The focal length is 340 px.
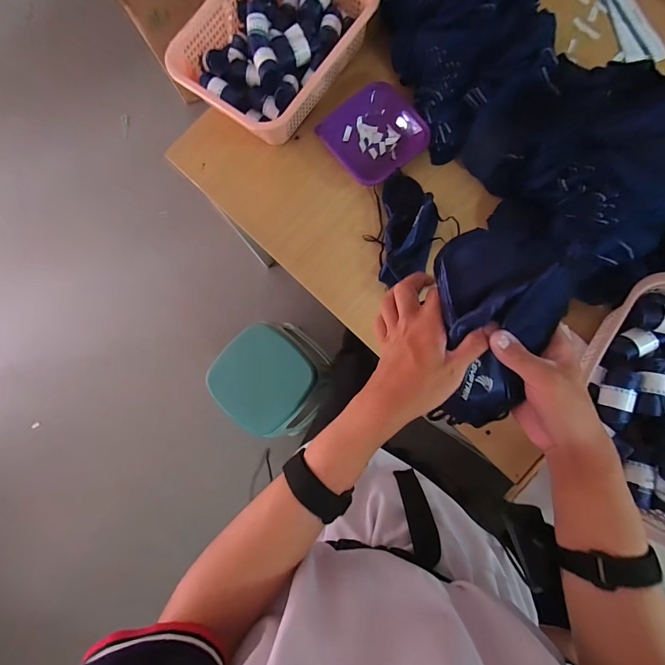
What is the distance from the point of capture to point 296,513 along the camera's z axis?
0.306 metres

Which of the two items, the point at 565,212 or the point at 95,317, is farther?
the point at 95,317

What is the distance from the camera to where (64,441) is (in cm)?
211.8

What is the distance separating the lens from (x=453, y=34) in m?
0.586

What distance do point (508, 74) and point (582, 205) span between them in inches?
10.82

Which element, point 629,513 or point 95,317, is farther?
point 95,317

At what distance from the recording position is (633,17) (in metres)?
0.658

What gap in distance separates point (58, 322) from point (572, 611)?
2.498 m

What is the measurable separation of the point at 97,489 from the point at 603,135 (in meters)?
2.748

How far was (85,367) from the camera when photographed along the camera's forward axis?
210.8 centimetres

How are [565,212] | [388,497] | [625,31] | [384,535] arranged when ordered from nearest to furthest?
[384,535], [388,497], [565,212], [625,31]

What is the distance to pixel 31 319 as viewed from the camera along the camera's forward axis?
1939 mm

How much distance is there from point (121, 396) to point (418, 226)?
2289mm

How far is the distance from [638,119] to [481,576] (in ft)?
2.053

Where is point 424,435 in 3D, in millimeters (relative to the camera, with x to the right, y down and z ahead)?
(418, 468, 1553)

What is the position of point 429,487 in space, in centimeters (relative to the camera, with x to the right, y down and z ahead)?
(13.7, 21.8, 48.1)

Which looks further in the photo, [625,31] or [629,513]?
[625,31]

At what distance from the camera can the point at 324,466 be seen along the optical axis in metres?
0.289

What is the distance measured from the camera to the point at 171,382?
225.6 centimetres

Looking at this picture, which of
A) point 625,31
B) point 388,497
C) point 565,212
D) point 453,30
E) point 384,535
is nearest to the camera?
point 384,535

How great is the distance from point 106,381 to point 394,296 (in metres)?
2.375

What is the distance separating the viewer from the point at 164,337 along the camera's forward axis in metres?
2.153

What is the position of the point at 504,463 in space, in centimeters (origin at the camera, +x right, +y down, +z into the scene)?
(31.6, 24.1, 63.1)
